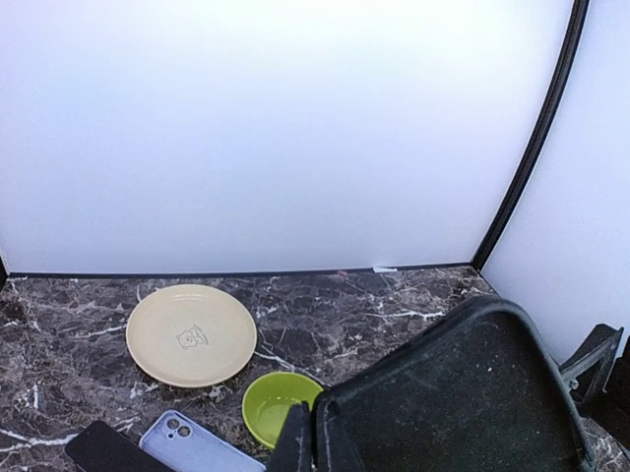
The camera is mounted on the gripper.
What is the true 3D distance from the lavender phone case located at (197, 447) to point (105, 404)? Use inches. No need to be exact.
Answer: 5 inches
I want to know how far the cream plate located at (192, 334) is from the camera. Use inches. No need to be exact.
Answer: 19 inches
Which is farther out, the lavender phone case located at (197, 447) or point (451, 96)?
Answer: Point (451, 96)
